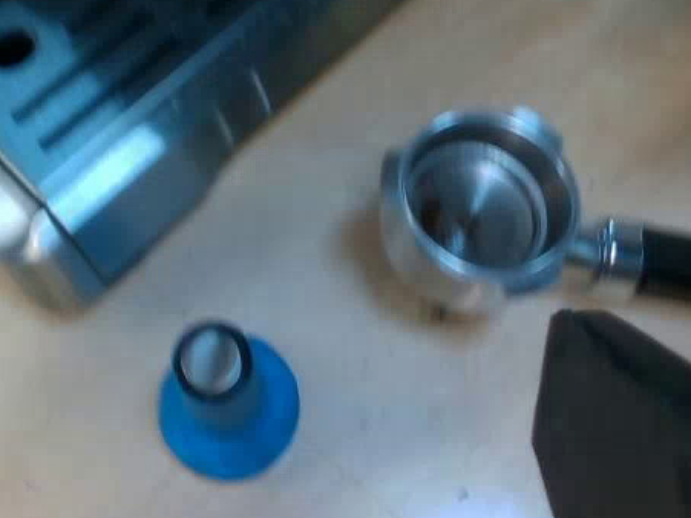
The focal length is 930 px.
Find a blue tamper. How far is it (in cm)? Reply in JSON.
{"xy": [230, 402], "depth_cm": 27.5}
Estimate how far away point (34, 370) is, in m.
0.352
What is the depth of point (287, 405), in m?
0.326
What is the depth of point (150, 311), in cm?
35.8
